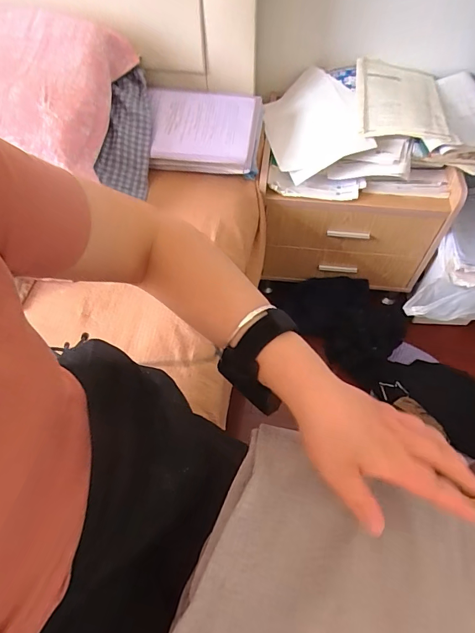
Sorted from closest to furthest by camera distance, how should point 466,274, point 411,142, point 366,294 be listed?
1. point 411,142
2. point 466,274
3. point 366,294

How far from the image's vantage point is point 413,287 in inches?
47.91

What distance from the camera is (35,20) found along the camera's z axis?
0.789 metres

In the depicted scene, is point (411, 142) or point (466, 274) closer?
point (411, 142)

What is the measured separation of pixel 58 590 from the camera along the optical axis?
0.988 feet

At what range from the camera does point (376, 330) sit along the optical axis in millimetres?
1174

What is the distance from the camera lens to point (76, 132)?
2.486ft

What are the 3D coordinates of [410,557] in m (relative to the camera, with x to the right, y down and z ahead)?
(0.141, 0.197, 0.317)

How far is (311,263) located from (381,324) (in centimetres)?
29.3

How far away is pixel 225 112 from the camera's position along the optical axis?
95.1 cm

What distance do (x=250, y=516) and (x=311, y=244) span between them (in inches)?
35.41

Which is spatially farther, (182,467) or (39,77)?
(39,77)

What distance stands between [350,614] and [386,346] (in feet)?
3.137

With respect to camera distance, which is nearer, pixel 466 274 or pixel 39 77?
pixel 39 77

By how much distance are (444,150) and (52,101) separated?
849 mm

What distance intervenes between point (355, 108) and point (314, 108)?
0.354 feet

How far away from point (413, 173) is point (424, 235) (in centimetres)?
16.2

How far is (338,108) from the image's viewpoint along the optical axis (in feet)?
3.149

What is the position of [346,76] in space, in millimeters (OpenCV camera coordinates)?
(300, -658, 1029)

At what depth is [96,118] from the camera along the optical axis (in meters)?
0.804

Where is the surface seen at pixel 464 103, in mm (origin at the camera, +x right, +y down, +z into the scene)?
(575, -540, 951)

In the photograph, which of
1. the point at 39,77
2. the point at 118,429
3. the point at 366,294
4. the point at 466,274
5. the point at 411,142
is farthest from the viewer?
the point at 366,294

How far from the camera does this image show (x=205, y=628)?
282mm
